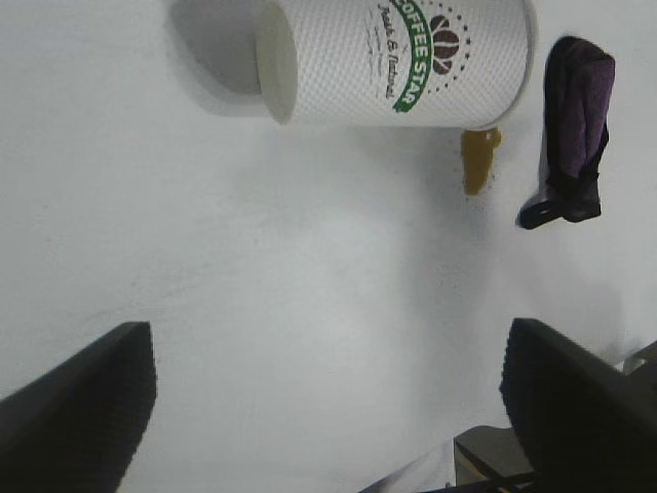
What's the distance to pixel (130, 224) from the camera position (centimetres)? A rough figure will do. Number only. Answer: 27
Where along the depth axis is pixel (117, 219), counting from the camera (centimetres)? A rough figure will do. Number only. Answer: 27
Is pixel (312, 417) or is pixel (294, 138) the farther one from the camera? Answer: pixel (312, 417)
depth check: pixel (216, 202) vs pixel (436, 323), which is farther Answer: pixel (436, 323)
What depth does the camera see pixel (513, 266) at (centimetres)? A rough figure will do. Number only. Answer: 42
